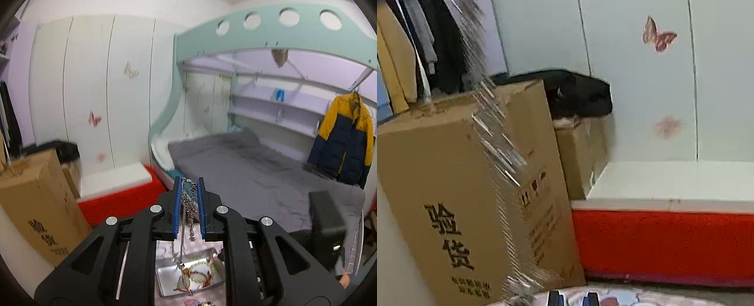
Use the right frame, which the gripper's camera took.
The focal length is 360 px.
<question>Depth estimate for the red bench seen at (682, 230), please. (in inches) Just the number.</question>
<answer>42.4</answer>
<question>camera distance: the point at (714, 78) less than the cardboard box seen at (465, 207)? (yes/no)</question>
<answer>no</answer>
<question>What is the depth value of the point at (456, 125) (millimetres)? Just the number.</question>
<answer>769</answer>
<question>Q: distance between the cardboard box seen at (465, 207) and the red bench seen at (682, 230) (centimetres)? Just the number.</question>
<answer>65.6</answer>
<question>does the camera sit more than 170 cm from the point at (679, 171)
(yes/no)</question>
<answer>no</answer>
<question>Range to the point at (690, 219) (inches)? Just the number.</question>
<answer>41.7</answer>
